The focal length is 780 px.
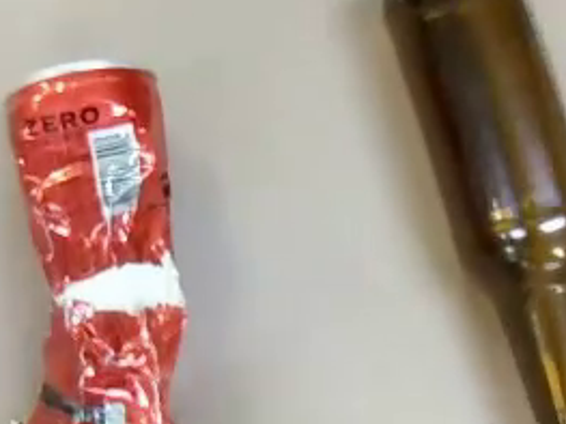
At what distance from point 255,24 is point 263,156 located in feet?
0.17

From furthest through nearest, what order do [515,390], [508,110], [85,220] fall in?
[515,390]
[508,110]
[85,220]

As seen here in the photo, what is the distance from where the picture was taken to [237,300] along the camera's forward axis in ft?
0.94

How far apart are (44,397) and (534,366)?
0.567ft

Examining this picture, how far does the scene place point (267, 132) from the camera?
0.972 ft

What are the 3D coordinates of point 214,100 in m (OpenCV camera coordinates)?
(-0.026, -0.043, 0.293)

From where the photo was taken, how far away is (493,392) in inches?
11.98

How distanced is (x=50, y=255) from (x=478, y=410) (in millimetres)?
179

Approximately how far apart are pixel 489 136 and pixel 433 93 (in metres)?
0.03

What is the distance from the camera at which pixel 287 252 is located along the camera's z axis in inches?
11.49

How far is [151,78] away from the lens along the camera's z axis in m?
0.24

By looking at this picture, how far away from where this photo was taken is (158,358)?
0.754 feet

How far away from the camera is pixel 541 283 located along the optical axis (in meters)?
0.27

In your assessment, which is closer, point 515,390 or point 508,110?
point 508,110

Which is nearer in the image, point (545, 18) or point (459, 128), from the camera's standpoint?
point (459, 128)

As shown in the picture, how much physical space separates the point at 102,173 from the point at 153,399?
0.07 metres

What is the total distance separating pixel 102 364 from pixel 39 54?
0.413ft

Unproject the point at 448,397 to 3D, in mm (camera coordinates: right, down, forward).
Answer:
(67, 72, 299)

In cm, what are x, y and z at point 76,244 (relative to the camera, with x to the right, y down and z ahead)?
(-6.2, 0.9, 22.8)

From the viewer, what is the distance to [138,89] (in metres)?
0.24

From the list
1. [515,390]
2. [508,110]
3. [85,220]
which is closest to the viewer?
[85,220]

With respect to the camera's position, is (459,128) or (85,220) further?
(459,128)

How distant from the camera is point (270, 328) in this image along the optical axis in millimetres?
287
